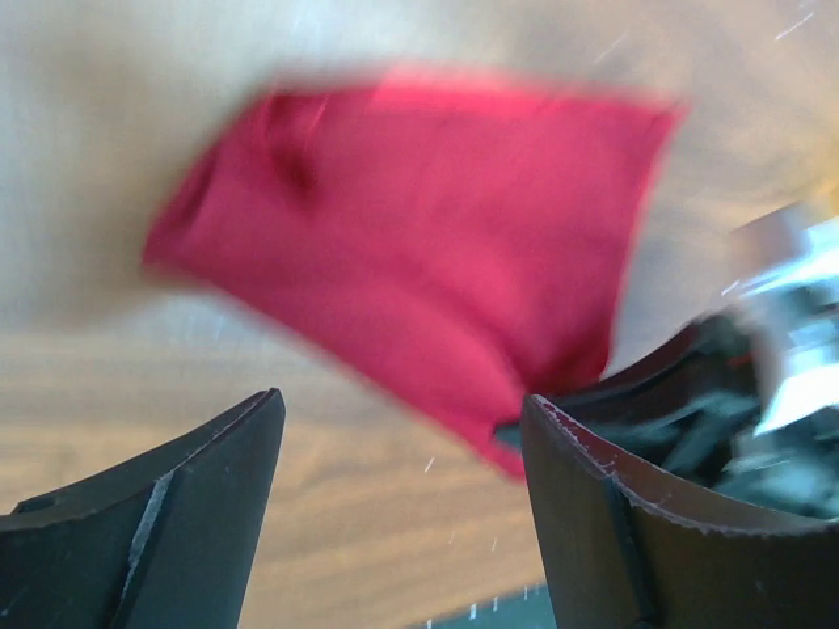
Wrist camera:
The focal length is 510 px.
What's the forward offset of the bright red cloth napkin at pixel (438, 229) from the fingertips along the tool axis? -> 93 mm in the pointing direction.
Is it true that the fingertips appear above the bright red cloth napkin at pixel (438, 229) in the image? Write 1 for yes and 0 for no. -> 0.
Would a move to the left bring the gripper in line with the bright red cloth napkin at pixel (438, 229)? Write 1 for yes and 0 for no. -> 0
